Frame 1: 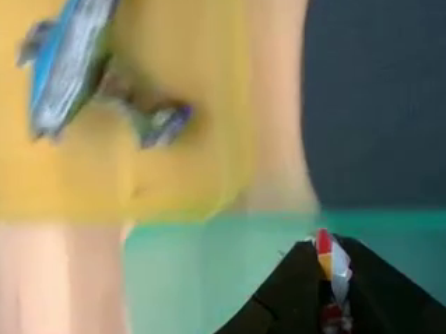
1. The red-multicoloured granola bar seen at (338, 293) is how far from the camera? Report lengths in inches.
3.3 inches
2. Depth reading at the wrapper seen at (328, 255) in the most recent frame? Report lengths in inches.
3.6 inches
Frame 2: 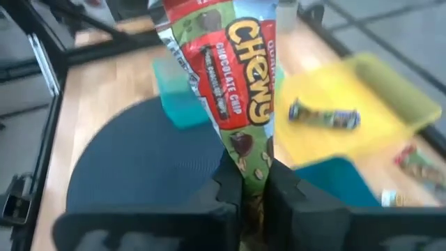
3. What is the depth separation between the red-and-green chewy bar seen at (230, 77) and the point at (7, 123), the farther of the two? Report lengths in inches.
62.3 inches
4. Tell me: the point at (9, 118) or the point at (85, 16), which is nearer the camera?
The point at (85, 16)
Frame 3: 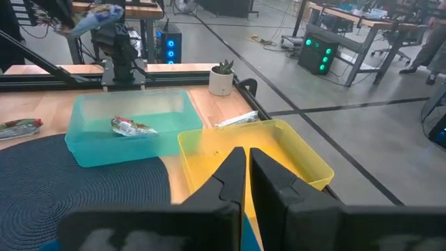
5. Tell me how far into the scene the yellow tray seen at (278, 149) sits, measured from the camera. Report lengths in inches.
21.2 inches
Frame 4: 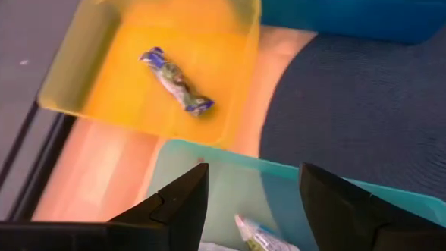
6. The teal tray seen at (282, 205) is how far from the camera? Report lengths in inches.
10.6 inches
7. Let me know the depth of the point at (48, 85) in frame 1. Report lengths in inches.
11.5 inches
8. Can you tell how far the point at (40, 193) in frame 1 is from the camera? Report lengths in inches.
13.7 inches
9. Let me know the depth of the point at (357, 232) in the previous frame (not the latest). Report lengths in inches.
1.3 inches
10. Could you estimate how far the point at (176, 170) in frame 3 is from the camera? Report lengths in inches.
17.9 inches
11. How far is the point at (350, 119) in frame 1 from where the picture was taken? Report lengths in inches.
10.3 inches
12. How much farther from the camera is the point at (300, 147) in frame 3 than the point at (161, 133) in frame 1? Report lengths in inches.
8.0 inches
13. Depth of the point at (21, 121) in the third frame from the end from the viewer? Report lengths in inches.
65.4 inches
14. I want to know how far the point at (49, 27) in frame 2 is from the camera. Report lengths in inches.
22.8 inches
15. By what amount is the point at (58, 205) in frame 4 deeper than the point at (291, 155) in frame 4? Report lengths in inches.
2.1 inches
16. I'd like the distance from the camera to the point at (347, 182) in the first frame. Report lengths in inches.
10.4 inches
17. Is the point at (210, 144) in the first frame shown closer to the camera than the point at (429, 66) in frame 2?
Yes
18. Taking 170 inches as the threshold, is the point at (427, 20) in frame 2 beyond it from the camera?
No
